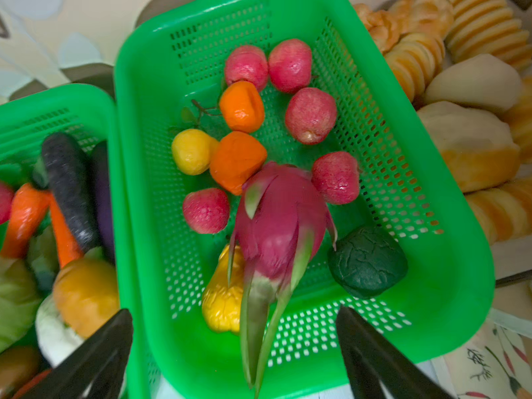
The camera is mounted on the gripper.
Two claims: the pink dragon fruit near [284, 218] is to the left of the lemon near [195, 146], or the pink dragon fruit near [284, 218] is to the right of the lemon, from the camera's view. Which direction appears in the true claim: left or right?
Right.

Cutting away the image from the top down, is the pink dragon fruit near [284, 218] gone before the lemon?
No.

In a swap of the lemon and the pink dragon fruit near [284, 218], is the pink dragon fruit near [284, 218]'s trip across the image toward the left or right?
Left.

